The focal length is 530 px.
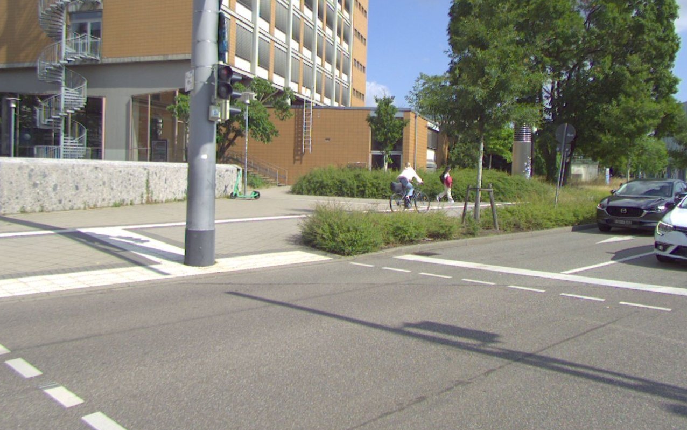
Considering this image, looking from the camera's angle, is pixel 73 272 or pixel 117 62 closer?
pixel 73 272

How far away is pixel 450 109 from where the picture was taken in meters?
13.7

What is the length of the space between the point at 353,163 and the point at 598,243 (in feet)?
72.9

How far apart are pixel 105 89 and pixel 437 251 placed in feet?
98.2

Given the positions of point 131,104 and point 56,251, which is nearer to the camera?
point 56,251

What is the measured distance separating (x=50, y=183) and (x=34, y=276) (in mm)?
7762

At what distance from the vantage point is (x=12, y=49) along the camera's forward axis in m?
35.0

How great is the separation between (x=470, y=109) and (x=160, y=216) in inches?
335

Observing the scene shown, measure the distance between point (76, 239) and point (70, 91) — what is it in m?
27.1

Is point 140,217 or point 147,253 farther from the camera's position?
point 140,217

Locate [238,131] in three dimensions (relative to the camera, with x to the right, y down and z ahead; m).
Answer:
(-6.25, -4.80, 31.16)

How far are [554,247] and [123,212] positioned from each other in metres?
10.9

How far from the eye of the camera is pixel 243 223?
13.3 metres

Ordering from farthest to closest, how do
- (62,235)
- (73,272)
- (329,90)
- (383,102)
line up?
(329,90)
(383,102)
(62,235)
(73,272)

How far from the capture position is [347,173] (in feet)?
88.8

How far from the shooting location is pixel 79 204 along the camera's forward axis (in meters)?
14.8

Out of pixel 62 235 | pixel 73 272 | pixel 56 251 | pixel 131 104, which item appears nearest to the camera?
pixel 73 272

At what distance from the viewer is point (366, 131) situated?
3379cm

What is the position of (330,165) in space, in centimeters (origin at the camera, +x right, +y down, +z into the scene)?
(-70, -252, 2811)

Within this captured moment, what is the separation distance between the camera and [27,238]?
9.70 meters

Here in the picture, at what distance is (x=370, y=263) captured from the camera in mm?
9446

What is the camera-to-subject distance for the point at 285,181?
34876 millimetres

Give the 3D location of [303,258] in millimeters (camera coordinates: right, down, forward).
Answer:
(-708, 734, 9349)
